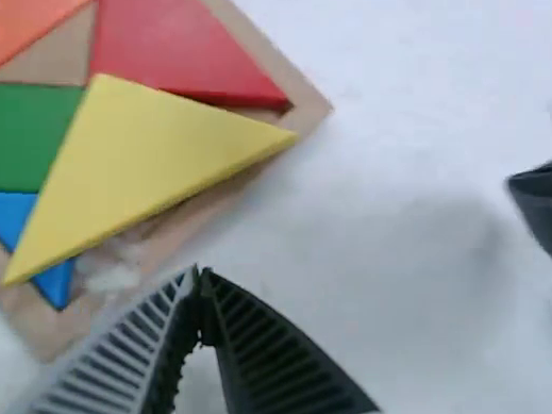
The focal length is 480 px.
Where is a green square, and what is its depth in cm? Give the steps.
Position in the image: (19, 121)
Edge pixels: (10, 191), (30, 85)
Apparent size = sqrt((30 - 10)**2 + (191 - 85)**2) = 108 px
Actual size ~ 3.7 cm
Depth = focal length * actual size / apparent size = 480 * 3.7 / 108 = 16.4 cm
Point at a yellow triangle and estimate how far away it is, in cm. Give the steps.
Position in the image: (143, 148)
Edge pixels: (89, 90), (152, 214)
Apparent size = sqrt((152 - 89)**2 + (214 - 90)**2) = 139 px
Actual size ~ 4.8 cm
Depth = focal length * actual size / apparent size = 480 * 4.8 / 139 = 16.6 cm
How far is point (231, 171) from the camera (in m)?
0.16
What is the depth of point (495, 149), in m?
0.17
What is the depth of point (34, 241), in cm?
15.0
